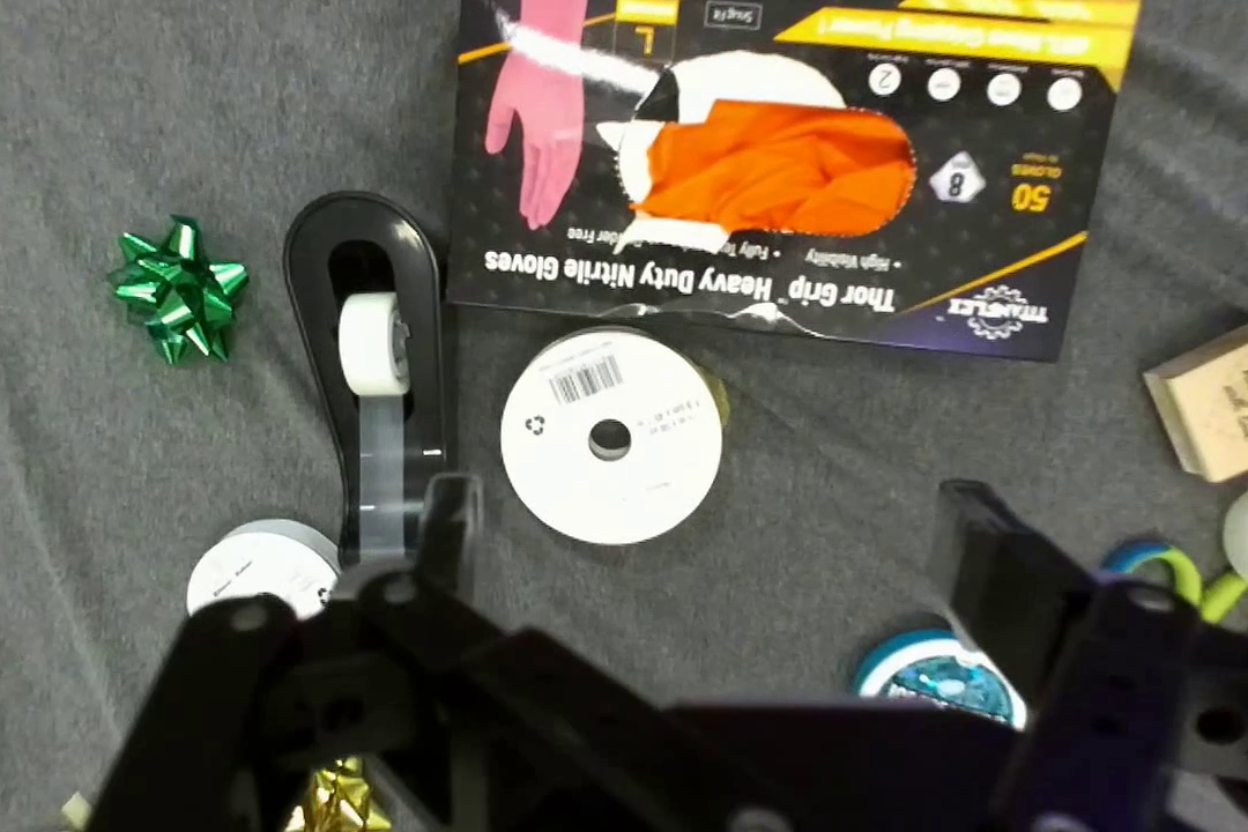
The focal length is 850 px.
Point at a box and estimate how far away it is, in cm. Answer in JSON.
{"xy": [796, 279], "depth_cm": 32.3}
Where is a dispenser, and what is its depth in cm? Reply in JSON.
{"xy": [426, 376], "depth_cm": 35.3}
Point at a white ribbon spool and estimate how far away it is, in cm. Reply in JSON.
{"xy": [611, 487], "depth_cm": 39.2}
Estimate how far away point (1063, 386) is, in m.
0.38
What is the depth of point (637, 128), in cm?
31.4
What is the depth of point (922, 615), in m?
0.41
